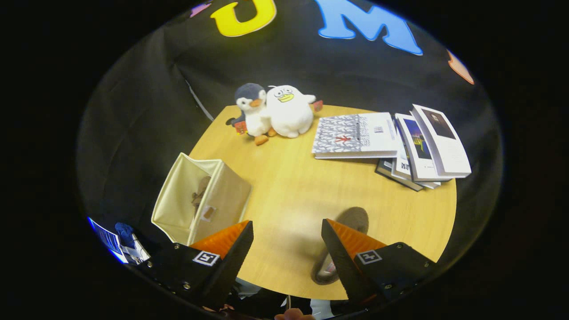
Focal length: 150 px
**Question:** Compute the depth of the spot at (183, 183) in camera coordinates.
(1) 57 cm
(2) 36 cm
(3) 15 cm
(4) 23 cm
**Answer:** 2

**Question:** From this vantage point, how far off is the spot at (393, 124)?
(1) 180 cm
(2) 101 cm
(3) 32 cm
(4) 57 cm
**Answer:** 3

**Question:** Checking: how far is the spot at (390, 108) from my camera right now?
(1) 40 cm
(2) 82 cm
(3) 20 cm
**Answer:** 1

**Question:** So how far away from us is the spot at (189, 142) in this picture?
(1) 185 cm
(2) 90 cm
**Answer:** 2

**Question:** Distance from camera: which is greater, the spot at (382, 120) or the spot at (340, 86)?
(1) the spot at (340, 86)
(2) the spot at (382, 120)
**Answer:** 1

